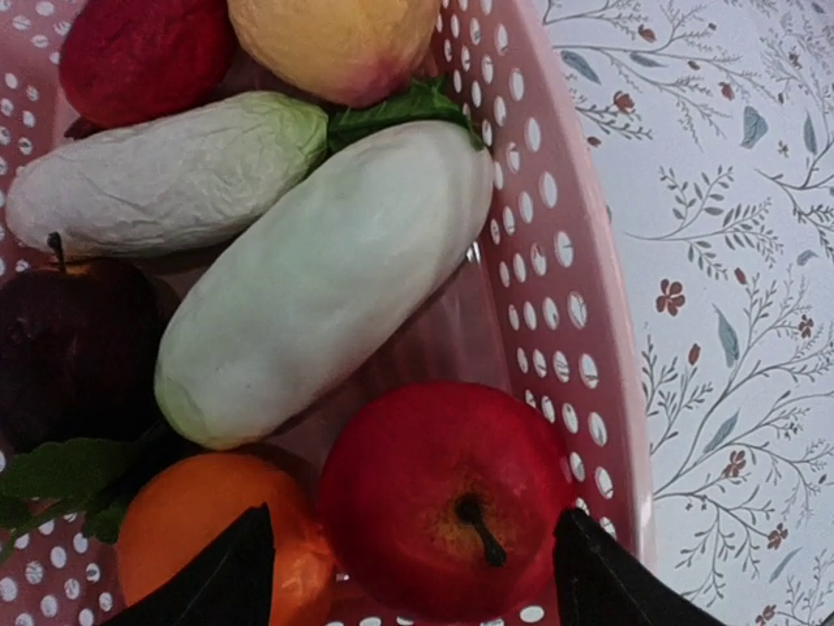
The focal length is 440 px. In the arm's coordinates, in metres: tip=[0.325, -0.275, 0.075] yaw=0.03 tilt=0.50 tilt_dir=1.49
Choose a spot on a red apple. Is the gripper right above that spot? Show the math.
Red apple: at (443, 496)
Spot straight below the gripper: (413, 521)
Error right in the image ~ 0.007 m
Error up in the image ~ 0.007 m
Image right, in the arm's axes = (cos(yaw), sin(yaw)) = (cos(0.03), sin(0.03)) = (1.000, 0.030)
Image up, in the arm's axes = (-sin(yaw), cos(yaw)) = (-0.030, 1.000)
Move = error right * image right + error up * image up = 0.007 * (1.000, 0.030) + 0.007 * (-0.030, 1.000) = (0.007, 0.007) m
New position = tip + move = (0.325, -0.275) + (0.007, 0.007) = (0.332, -0.268) m
Distance to move = sqrt(0.007**2 + 0.007**2) = 0.010 m
Lined up (within 0.02 m)? 0.010 < 0.02, so yes
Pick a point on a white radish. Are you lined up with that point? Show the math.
White radish: at (326, 287)
Spot straight below the gripper: (413, 521)
Error right in the image ~ -0.021 m
Error up in the image ~ 0.059 m
Image right, in the arm's axes = (cos(yaw), sin(yaw)) = (cos(0.03), sin(0.03)) = (1.000, 0.030)
Image up, in the arm's axes = (-sin(yaw), cos(yaw)) = (-0.030, 1.000)
Move = error right * image right + error up * image up = -0.021 * (1.000, 0.030) + 0.059 * (-0.030, 1.000) = (-0.023, 0.058) m
New position = tip + move = (0.325, -0.275) + (-0.023, 0.058) = (0.302, -0.217) m
Distance to move = sqrt((-0.023)**2 + 0.058**2) = 0.062 m
Lined up (within 0.02 m)? 0.062 >= 0.02, so no
